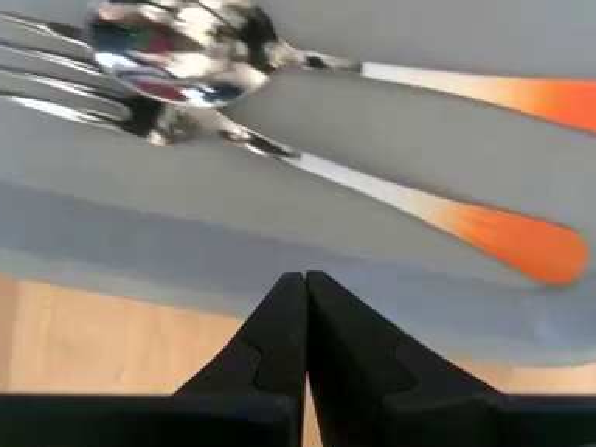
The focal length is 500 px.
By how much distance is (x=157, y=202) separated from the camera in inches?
6.26

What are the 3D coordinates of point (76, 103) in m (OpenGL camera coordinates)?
(-0.066, 0.036, -0.143)

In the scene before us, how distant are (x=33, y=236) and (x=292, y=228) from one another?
8.3cm

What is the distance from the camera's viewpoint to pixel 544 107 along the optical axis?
0.169m

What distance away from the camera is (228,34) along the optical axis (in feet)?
0.464

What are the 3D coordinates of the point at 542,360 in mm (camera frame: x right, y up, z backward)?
(89, -50, -193)

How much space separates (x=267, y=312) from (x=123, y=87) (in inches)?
3.67

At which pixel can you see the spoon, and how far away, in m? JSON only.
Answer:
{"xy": [179, 38], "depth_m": 0.137}

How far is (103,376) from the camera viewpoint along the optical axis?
17.8 centimetres

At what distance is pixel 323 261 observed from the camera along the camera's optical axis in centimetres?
17.4

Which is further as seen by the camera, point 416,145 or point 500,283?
point 500,283

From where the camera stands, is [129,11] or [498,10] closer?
[129,11]

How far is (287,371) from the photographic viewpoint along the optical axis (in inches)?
2.54

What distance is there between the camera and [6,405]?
3.3cm

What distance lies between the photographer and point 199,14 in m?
0.137

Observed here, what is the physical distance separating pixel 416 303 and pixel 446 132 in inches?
2.37

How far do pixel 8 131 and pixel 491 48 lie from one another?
150 mm

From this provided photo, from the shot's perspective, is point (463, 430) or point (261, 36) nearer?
point (463, 430)
